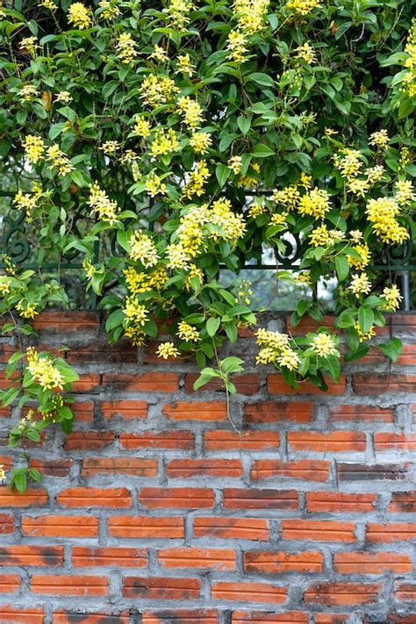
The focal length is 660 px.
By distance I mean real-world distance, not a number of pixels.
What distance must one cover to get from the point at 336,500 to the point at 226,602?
0.54 m

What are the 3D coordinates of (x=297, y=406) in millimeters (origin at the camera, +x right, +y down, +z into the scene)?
(330, 348, 2412)

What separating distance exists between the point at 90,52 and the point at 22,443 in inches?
59.1

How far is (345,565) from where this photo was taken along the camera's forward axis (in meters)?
2.35

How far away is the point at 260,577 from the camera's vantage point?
7.73 ft

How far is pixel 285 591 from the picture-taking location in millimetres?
2348

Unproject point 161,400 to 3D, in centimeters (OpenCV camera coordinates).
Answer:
(-17, 33, 244)

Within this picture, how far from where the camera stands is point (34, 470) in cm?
241

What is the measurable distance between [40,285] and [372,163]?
1.33m

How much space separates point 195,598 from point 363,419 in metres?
0.89

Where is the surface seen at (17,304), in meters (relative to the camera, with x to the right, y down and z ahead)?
(-0.70, -0.03, 2.44)

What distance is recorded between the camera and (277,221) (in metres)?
2.34

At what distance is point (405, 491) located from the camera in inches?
93.4

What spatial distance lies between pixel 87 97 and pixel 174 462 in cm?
142

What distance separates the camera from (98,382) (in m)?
2.47

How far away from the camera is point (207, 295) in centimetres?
232

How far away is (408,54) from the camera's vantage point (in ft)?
7.58

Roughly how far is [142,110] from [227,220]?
1.93 ft
